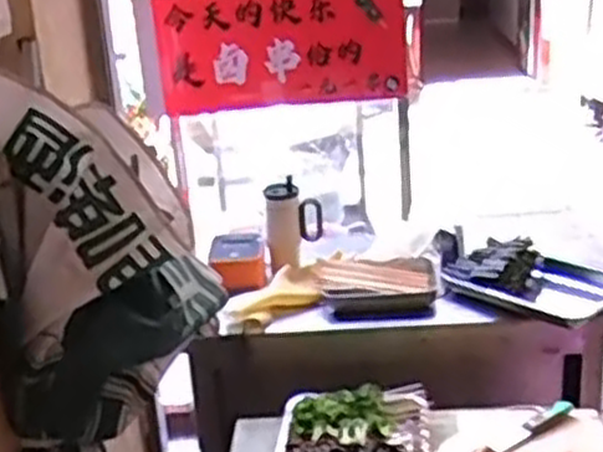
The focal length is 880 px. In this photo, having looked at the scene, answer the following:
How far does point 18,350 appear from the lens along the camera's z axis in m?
1.256

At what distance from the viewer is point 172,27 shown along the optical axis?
242.3 centimetres

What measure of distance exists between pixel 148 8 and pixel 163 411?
1070mm

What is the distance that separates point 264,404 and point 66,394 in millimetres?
715

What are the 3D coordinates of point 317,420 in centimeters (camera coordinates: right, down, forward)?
(2.9, 34.8, 157.6)

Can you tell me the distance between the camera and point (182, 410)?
2185 millimetres

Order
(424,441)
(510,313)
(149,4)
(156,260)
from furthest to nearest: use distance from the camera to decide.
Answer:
(149,4) > (510,313) > (424,441) > (156,260)

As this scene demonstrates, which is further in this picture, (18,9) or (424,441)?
(424,441)

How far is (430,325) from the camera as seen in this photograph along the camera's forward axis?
74.58 inches

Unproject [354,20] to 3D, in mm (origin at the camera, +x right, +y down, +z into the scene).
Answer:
(151, -580, 2447)

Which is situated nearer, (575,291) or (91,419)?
(91,419)

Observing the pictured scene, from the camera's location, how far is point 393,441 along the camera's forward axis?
1.500 metres

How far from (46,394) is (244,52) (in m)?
1.420

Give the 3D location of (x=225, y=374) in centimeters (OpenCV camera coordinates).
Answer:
(-16.1, 31.7, 189.0)

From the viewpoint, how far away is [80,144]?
4.204 feet

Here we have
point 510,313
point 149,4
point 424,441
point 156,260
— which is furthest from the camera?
point 149,4

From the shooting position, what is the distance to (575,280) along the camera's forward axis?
6.392 ft

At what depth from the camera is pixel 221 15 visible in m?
2.428

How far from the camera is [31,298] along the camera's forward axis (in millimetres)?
1263

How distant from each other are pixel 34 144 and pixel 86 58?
15.09 inches

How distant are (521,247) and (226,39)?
1.053 meters

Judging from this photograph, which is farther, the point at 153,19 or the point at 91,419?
the point at 153,19

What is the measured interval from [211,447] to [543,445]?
0.789 m
